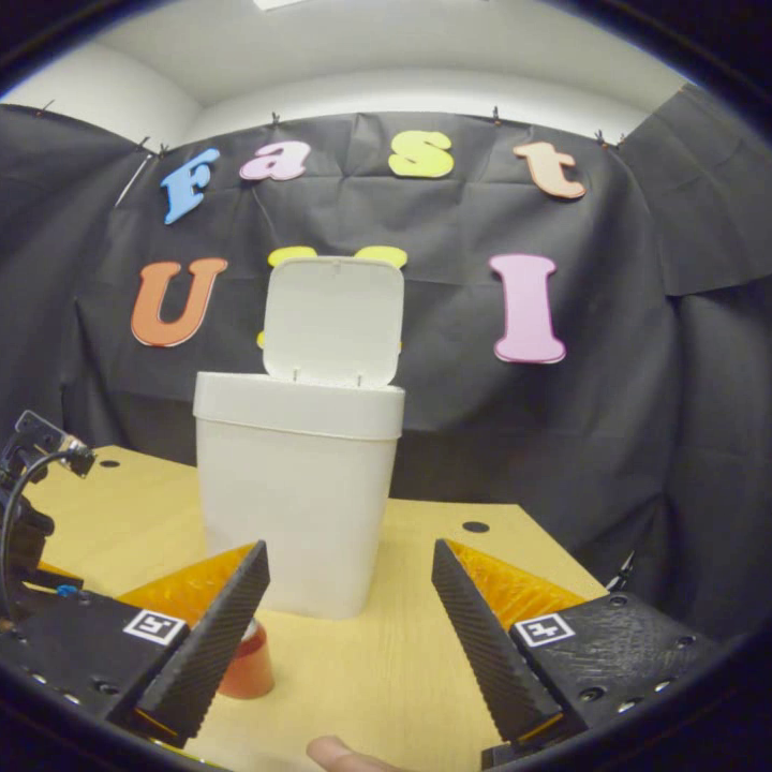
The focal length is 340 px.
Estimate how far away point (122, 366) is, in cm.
84.9
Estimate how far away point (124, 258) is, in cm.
86.1
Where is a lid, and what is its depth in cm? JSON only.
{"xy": [336, 296], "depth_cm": 45.4}
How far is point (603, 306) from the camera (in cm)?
63.8
